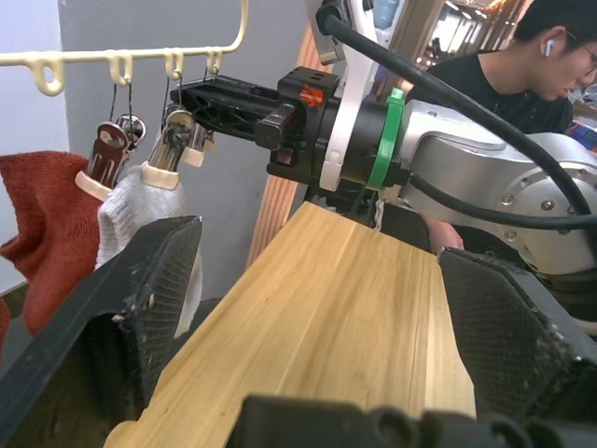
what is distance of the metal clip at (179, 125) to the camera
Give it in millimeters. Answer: about 197 mm
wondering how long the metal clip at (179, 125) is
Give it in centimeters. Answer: about 3.4 cm
